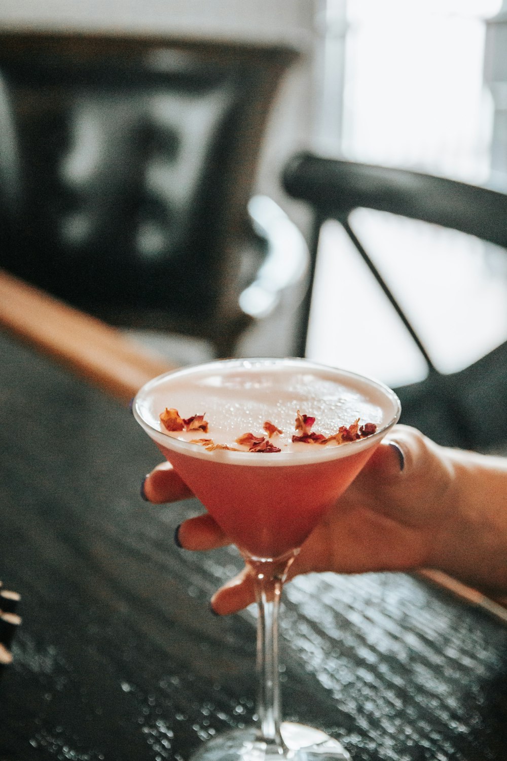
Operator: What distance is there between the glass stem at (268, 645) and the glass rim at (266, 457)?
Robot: 9.5 cm.
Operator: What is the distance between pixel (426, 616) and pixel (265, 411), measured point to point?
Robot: 14.4 cm.
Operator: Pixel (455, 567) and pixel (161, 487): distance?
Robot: 15.3 cm.
